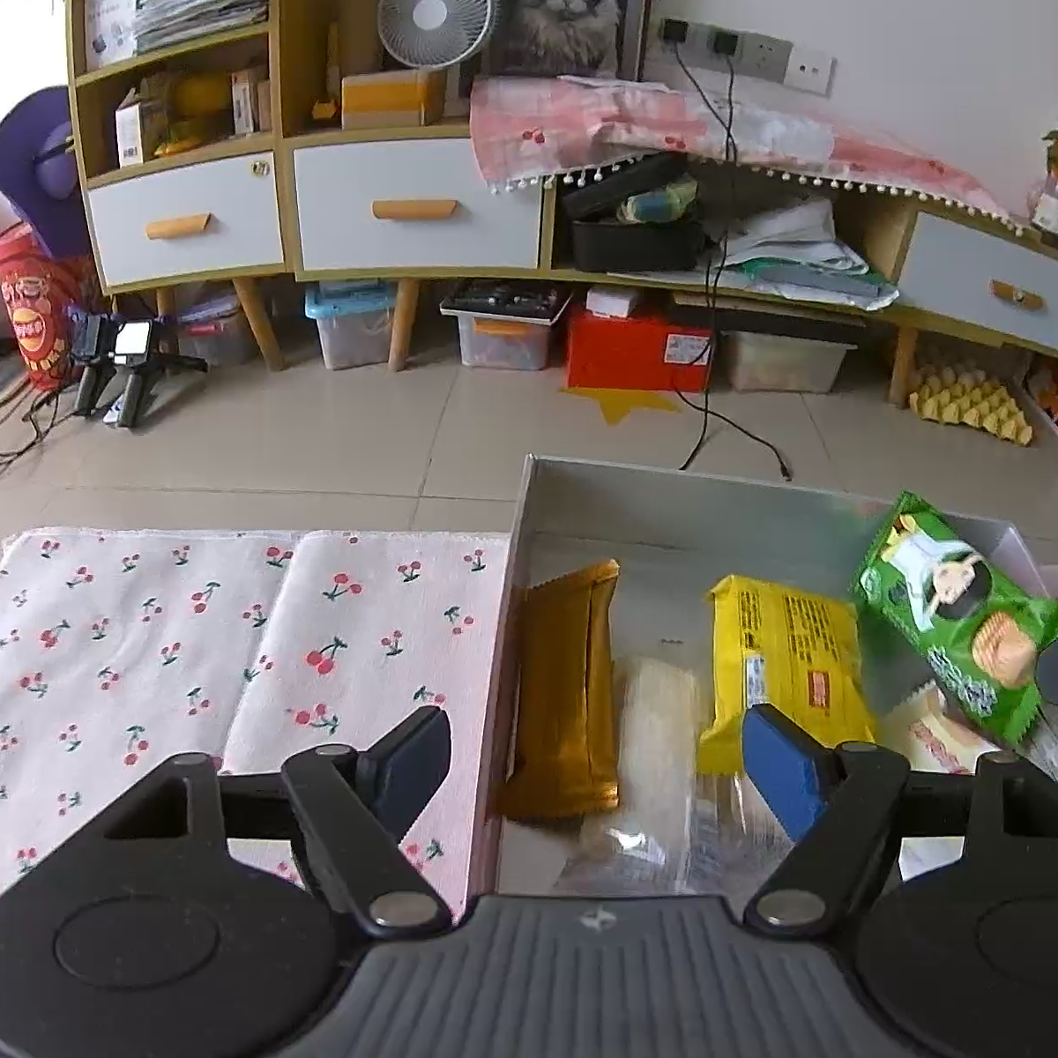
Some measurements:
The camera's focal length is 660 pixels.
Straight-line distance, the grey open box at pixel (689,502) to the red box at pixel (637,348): 75.1 cm.
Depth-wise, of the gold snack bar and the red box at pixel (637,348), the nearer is the gold snack bar.
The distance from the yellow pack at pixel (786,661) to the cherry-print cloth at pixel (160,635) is 26.2 cm.
